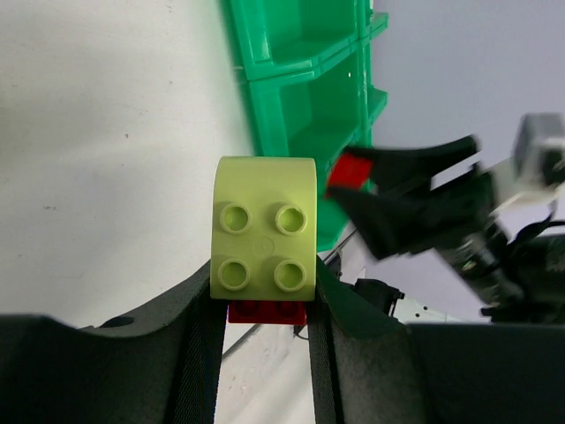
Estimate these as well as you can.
Prompt: Point to a pale yellow-green lego, then give the depth in inches.
Response: <265, 225>, 4.1 inches

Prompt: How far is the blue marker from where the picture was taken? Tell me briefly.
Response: The camera can't see the blue marker from here.

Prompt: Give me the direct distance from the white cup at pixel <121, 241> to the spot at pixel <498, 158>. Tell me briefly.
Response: The camera can't see the white cup from here.

